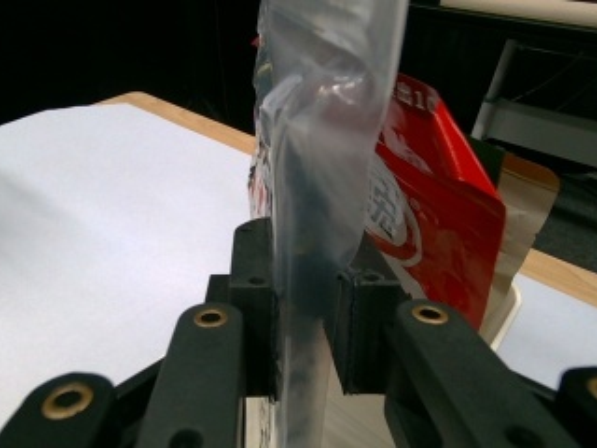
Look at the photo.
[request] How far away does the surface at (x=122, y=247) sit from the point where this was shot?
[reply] 38.2 centimeters from the camera.
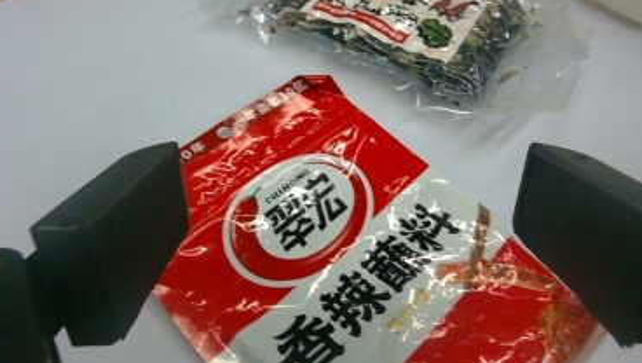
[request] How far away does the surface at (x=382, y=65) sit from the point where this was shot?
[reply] 25.3 centimeters from the camera.
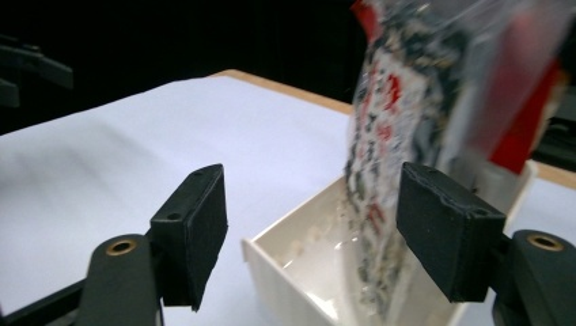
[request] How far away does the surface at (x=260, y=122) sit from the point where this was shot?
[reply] 52.0 centimeters from the camera.
